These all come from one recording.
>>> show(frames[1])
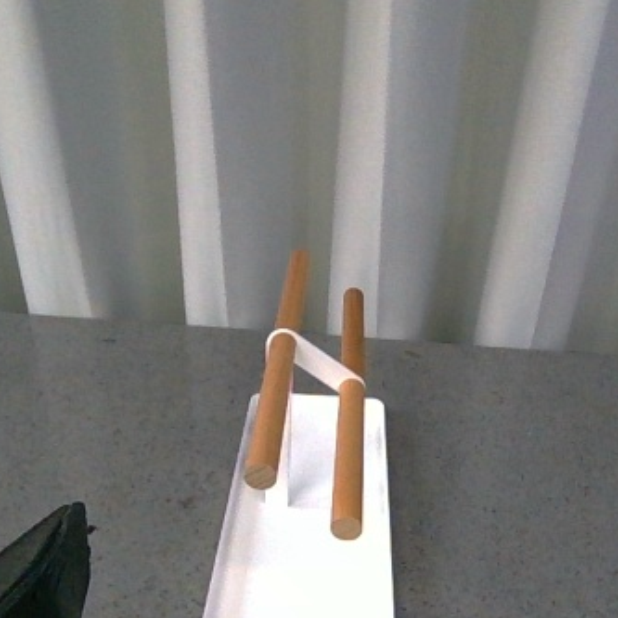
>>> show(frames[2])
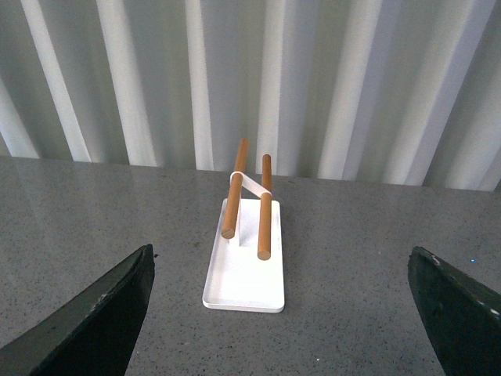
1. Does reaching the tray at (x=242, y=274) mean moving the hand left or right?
left
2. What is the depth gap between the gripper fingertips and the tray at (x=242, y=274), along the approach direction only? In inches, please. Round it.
10 inches
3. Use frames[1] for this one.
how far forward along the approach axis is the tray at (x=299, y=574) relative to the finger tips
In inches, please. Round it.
10 inches
